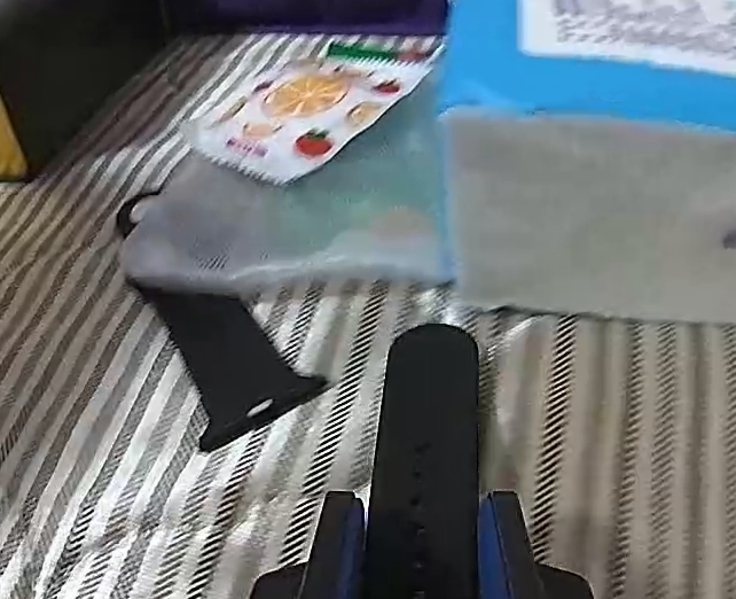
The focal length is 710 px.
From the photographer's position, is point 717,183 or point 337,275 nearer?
point 717,183

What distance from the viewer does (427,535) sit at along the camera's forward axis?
11.8cm

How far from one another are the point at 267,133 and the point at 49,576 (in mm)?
140

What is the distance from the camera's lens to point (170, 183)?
0.205 metres

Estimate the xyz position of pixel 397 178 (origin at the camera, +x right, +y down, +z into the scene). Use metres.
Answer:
(0.008, -0.034, 0.195)

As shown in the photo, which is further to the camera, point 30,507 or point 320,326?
point 320,326

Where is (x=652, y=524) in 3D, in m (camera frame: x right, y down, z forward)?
(0.057, 0.045, 0.129)

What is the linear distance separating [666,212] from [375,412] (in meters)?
0.076

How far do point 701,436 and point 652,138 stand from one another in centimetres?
6.6

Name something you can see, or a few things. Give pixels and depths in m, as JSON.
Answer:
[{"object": "black watch strap", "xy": [424, 472], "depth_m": 0.130}, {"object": "blue tissue pack", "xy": [636, 104], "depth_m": 0.124}]

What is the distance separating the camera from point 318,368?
0.539 ft

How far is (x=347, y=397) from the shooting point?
0.520 ft

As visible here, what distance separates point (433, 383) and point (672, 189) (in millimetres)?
64

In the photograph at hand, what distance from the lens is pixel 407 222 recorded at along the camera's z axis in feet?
0.597

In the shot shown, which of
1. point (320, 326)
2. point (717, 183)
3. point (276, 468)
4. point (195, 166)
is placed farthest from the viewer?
point (195, 166)

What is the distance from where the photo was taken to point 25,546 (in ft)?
0.456

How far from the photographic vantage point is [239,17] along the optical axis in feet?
0.958

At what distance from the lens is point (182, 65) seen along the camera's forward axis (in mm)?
284
